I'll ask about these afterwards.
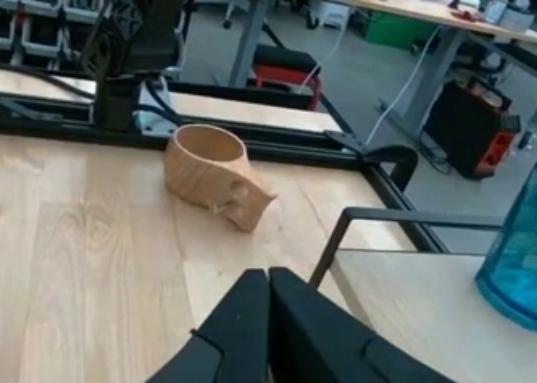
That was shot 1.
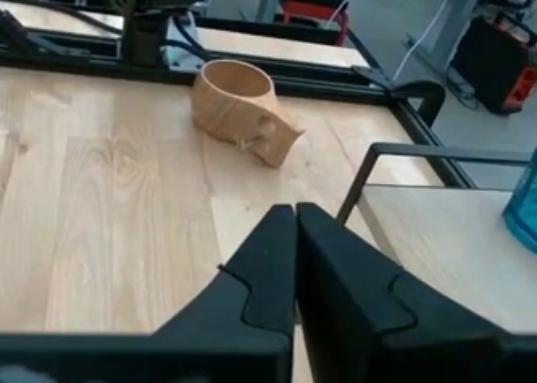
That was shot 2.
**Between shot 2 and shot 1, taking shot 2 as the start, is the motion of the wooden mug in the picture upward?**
no

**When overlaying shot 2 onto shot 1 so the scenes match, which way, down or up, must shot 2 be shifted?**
down

